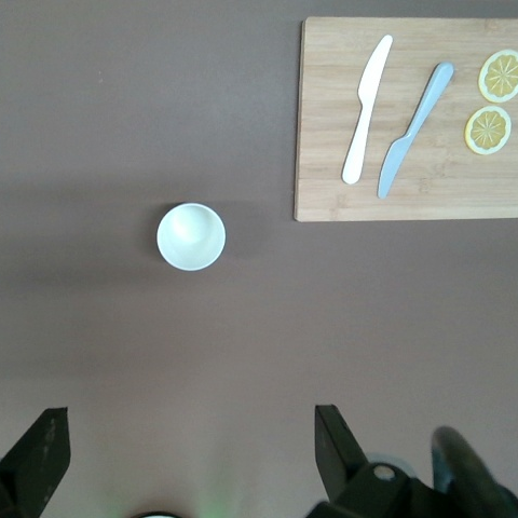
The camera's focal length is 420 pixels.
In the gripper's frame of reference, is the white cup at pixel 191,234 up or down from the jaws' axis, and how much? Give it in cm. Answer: up by 5.0 cm
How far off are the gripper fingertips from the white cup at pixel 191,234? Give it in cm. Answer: 37.5 cm
